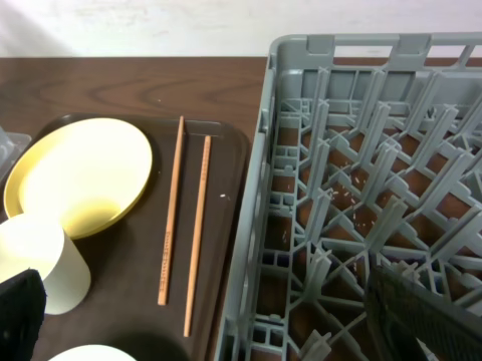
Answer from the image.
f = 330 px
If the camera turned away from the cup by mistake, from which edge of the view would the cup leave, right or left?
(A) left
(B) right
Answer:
(A)
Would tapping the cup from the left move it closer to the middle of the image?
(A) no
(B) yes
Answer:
(B)
